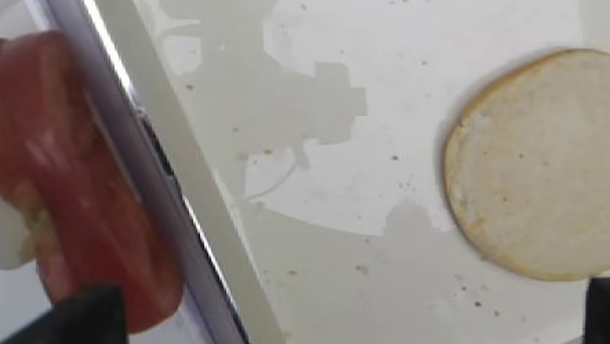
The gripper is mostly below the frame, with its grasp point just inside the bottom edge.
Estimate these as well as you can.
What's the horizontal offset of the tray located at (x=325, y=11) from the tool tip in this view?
The left-right offset of the tray located at (x=325, y=11) with respect to the end effector is 0.9 centimetres left.
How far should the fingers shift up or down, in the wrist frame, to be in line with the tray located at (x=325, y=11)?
The up/down offset of the tray located at (x=325, y=11) from the tool axis, in the tool frame, is 3.6 centimetres up.
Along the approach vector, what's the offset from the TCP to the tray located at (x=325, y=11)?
The approach-axis offset between the TCP and the tray located at (x=325, y=11) is 14.0 centimetres.
